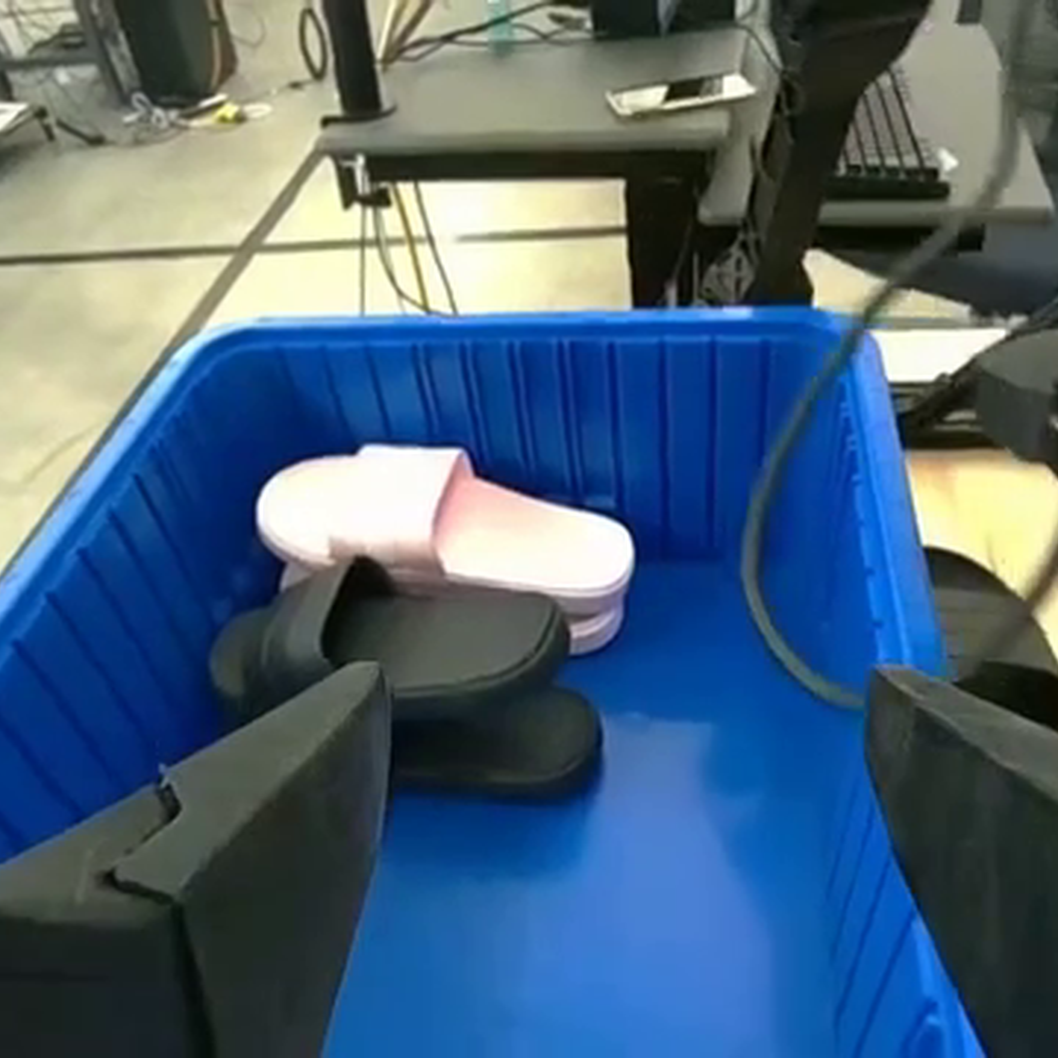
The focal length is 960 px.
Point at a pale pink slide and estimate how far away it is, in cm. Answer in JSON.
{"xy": [395, 504], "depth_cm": 61.1}
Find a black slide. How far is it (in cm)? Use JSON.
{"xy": [1021, 680], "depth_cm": 55.5}
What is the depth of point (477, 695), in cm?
52.3
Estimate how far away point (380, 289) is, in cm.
289.0
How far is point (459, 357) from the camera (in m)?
0.626
